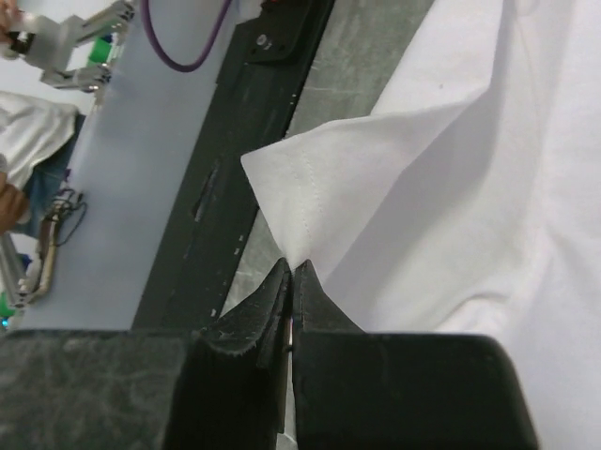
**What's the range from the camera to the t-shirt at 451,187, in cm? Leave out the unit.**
19.0

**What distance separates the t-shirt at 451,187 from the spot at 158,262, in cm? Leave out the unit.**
28.8

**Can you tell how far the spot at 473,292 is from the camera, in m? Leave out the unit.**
0.171

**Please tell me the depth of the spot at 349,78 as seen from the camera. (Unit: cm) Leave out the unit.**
26.1

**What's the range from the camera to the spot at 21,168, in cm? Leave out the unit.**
91.7

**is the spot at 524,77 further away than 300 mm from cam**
no

